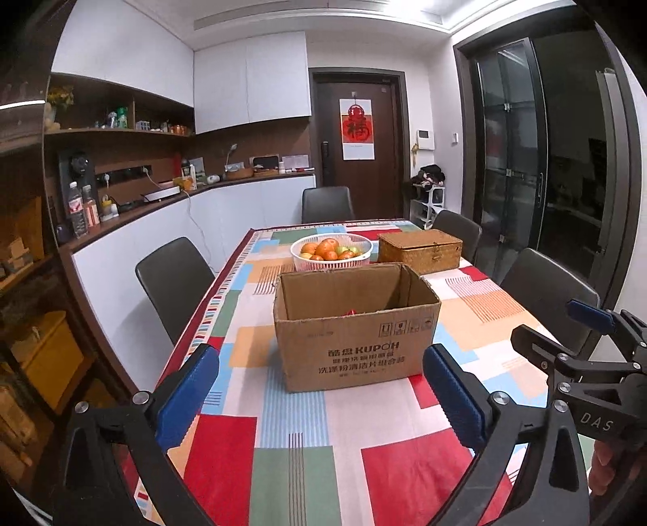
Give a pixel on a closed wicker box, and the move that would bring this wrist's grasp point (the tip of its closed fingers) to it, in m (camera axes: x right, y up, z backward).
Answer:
(421, 250), offset (0.291, 0.109, -0.546)

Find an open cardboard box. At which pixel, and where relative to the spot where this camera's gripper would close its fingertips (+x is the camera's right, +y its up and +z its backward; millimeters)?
(356, 328), offset (47, -33, -185)

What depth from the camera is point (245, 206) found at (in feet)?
6.613

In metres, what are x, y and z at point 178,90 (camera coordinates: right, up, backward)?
(-1.091, 1.433, -1.282)

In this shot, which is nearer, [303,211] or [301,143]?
[303,211]

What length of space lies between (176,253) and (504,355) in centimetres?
111.6

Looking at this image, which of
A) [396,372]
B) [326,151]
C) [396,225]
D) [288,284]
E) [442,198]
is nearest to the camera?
[396,372]

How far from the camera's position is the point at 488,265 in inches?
68.88

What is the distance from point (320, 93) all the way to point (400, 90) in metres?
0.808

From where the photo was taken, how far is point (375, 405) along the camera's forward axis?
0.341m

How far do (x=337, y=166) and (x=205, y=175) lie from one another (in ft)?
4.307

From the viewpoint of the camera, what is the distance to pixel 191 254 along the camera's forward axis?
979mm

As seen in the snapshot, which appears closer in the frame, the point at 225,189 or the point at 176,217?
the point at 176,217

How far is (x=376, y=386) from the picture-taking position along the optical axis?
1.226 ft

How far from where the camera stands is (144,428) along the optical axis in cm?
5.2

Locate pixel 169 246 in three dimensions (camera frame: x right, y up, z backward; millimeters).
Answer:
(-611, 120, -870)

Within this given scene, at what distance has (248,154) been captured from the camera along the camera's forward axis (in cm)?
207.0

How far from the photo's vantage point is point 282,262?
86.8cm

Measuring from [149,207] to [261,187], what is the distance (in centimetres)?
104.7
